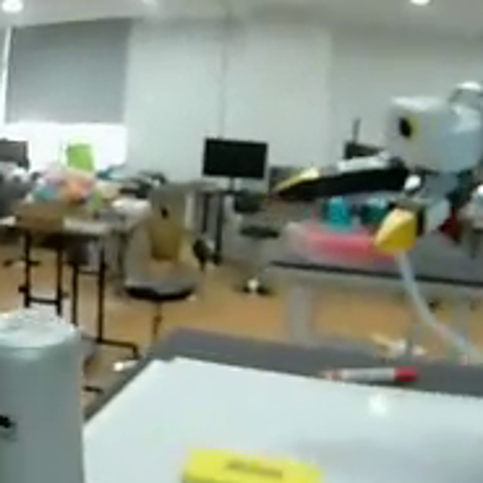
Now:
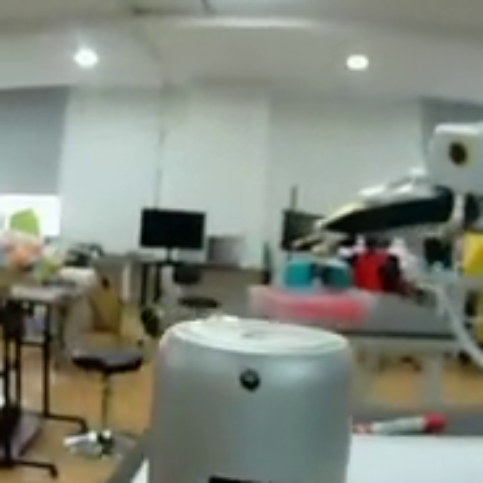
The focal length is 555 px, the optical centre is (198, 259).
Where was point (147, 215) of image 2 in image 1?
[210, 144]
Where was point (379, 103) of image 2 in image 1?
[444, 37]
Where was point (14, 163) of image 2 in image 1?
[80, 92]
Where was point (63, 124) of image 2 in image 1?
[127, 54]
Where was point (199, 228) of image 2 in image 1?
[261, 158]
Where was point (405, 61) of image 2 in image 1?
out of view
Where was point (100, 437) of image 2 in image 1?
hidden
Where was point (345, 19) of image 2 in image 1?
out of view
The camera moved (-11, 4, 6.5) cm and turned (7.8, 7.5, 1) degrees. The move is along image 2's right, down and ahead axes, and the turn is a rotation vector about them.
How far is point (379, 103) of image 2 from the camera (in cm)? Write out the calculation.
In image 1: (444, 37)
Lens distortion: too large to triangulate
Estimated depth ≈ 482.7 cm
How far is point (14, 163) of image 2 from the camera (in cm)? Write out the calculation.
In image 1: (80, 92)
Lens distortion: too large to triangulate
Estimated depth ≈ 513.4 cm
